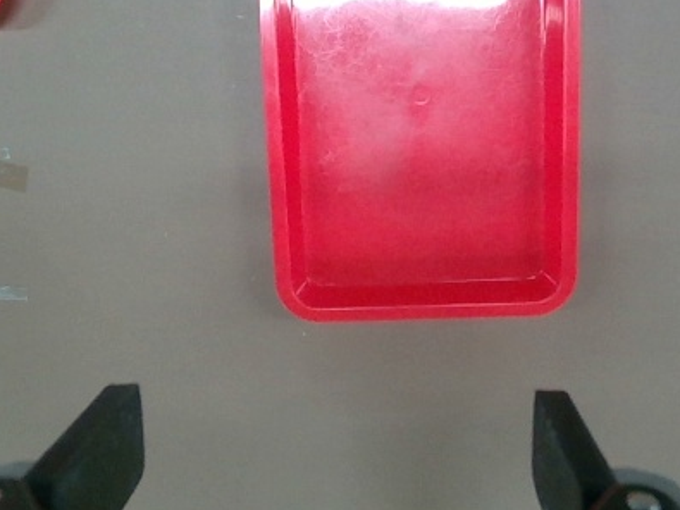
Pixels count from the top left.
(1) From the wrist camera's point of view, how high or low is the tray at pixel (420, 47) relative to the gripper's aim? (Unit: cm)
Solution: Up by 10.9 centimetres
(2) left or right of the gripper, the tray at pixel (420, 47)?
Solution: Right
(3) remaining fingertip advance to the tray at pixel (420, 47)? (Unit: cm)
Solution: 43.1 centimetres
